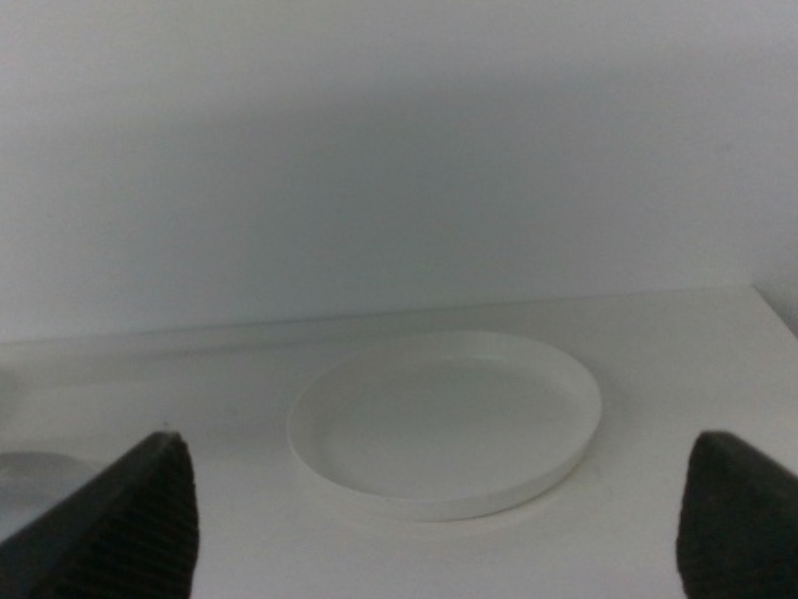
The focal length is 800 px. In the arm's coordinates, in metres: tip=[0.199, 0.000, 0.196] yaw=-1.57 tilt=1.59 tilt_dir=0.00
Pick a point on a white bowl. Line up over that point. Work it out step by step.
White bowl: pixel (446, 423)
Where the gripper would land: below the picture
Gap right in the picture ≈ 0.002 m
Gap up in the picture ≈ 0.328 m
Picture right, in the arm's axes = (cos(yaw), sin(yaw)) = (cos(-1.57), sin(-1.57)) = (0.001, -1.000)
Picture up, in the arm's axes = (-sin(yaw), cos(yaw)) = (1.000, 0.001)
Move = gap right × picture right + gap up × picture up = 0.002 × (0.001, -1.000) + 0.328 × (1.000, 0.001) = (0.328, -0.002) m
New position = tip + move = (0.199, 0.000) + (0.328, -0.002) = (0.527, -0.002) m
Distance to move = √(0.328² + (-0.002)²) = 0.328 m
Lined up to begin with (within 0.02 m)? 0.328 ≥ 0.02, so no
